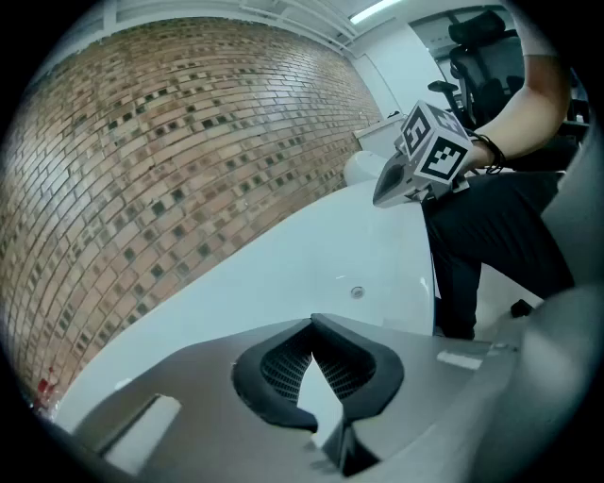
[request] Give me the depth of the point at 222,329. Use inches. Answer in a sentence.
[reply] Seen from the camera, the point at 222,329 lies at a depth of 17.7 inches.
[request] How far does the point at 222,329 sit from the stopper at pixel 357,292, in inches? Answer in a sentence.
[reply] The straight-line distance between the stopper at pixel 357,292 and the point at 222,329 is 23.2 inches.
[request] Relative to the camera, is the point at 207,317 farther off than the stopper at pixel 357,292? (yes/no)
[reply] no
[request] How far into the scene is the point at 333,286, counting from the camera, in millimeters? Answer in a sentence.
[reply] The point at 333,286 sits 692 millimeters from the camera.
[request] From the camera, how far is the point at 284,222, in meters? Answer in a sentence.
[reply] From the lens, the point at 284,222 is about 0.664 meters away.
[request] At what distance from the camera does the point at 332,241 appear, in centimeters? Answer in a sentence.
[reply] From the viewpoint of this photo, the point at 332,241 is 71.9 centimeters away.
